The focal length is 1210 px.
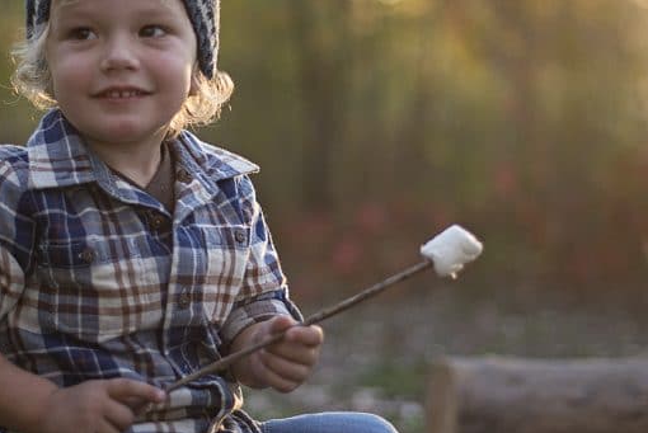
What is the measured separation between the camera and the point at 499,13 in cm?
1157

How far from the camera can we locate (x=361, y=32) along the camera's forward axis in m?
13.7

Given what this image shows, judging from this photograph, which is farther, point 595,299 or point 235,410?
point 595,299

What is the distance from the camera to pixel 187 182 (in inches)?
101

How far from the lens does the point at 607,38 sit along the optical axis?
1055cm

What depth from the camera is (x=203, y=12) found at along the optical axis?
8.35 ft

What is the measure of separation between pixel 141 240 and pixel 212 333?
27 cm

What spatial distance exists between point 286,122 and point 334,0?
2.09 m

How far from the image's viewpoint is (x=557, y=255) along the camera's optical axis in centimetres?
1032

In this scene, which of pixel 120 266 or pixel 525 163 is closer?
pixel 120 266

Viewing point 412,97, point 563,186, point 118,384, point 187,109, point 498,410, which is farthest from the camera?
point 412,97

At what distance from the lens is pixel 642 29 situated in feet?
33.2

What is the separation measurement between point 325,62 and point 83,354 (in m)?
10.7

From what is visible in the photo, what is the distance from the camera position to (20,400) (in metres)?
2.25

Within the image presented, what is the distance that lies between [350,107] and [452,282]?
4130 mm

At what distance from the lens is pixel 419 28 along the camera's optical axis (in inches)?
534

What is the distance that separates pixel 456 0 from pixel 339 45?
157cm

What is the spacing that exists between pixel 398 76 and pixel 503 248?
4837 millimetres

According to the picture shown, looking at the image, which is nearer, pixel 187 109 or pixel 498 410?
pixel 187 109

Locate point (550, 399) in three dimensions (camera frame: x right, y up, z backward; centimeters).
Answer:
(86, -70, -469)

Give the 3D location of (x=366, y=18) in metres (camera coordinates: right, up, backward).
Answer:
(0.47, 2.21, -13.50)

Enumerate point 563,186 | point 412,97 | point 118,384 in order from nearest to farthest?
1. point 118,384
2. point 563,186
3. point 412,97

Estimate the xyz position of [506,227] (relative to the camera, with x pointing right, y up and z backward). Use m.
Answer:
(1.62, -0.10, -10.91)
